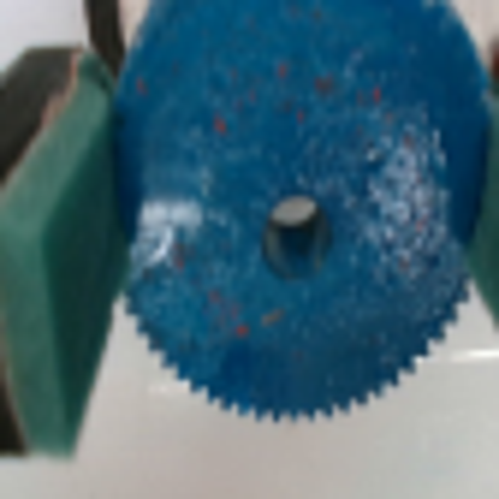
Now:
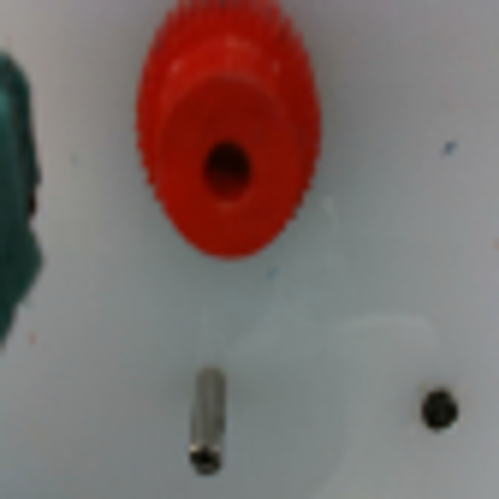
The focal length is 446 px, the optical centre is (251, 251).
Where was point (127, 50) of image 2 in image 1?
out of view
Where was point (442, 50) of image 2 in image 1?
out of view
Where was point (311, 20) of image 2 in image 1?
out of view
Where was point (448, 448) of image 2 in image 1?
out of view
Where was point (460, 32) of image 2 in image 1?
out of view
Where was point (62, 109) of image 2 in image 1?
out of view
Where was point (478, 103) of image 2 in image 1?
out of view
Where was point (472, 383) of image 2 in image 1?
out of view
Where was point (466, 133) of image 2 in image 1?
out of view
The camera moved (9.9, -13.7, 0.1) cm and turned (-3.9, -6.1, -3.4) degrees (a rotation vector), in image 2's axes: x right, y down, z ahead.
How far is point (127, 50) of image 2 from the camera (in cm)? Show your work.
Match in image 1: out of view, so can't triangulate
Depth by eye ≈ 23.9 cm
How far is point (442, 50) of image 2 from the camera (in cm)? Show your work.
Match in image 1: out of view, so can't triangulate
Depth by eye ≈ 23.0 cm
